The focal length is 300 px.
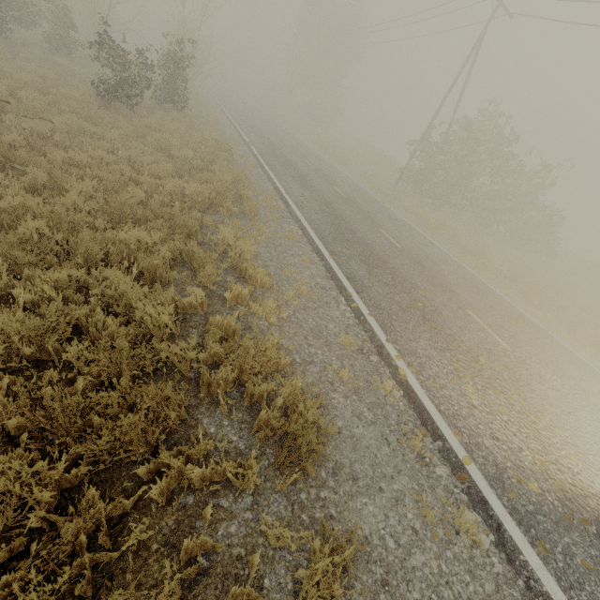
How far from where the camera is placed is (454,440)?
172 inches

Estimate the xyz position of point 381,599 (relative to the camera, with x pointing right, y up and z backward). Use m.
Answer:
(0.73, -2.71, -2.72)

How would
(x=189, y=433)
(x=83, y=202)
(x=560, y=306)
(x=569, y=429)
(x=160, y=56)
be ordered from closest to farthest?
(x=189, y=433) → (x=569, y=429) → (x=83, y=202) → (x=560, y=306) → (x=160, y=56)

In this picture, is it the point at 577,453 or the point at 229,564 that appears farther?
the point at 577,453

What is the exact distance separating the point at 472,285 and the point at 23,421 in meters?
11.5

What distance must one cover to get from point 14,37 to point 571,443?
101ft

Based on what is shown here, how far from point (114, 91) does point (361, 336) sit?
47.8 ft

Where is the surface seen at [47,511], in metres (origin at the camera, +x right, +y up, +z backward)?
(-2.16, -1.81, -2.56)

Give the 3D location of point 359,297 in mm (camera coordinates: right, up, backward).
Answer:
(1371, 54, -6910)

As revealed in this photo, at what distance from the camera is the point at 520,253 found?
60.1ft

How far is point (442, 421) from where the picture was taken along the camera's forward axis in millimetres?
4605

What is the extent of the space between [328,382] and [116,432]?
2894mm

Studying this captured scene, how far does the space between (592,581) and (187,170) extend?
40.6ft

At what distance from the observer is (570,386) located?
677 cm

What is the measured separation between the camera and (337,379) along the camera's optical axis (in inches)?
188

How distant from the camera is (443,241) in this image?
15.4 metres

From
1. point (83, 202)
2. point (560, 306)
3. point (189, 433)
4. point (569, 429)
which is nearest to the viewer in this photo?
point (189, 433)

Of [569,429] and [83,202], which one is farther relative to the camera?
[83,202]

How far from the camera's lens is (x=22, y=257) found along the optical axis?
4508 mm

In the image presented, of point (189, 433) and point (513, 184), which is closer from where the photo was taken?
point (189, 433)

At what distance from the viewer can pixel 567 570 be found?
336 cm

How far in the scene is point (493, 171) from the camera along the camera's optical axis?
19016 millimetres
